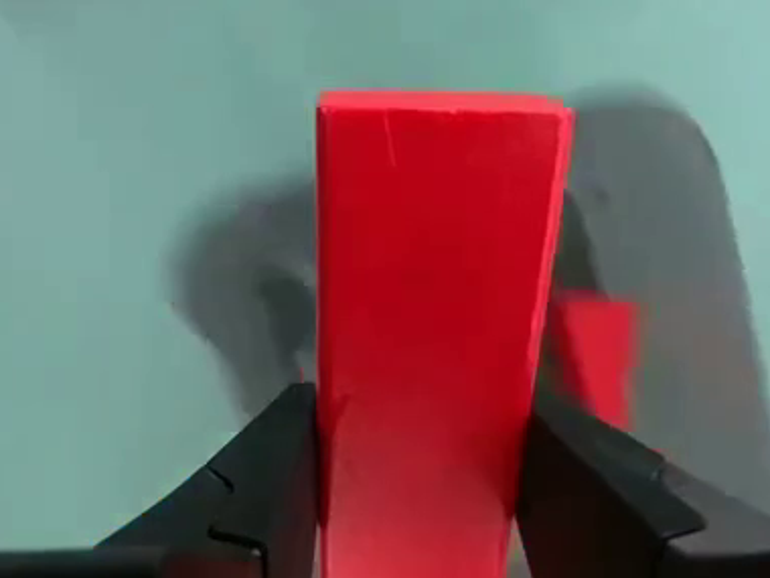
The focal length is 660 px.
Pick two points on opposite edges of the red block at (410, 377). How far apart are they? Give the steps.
Physical size ≈ 2.8 cm
Edges: (319, 377), (533, 377)
Size in pixels = 533 − 319 = 214 px
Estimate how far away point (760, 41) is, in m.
0.236
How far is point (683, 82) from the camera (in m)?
0.237
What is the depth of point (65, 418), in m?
0.251
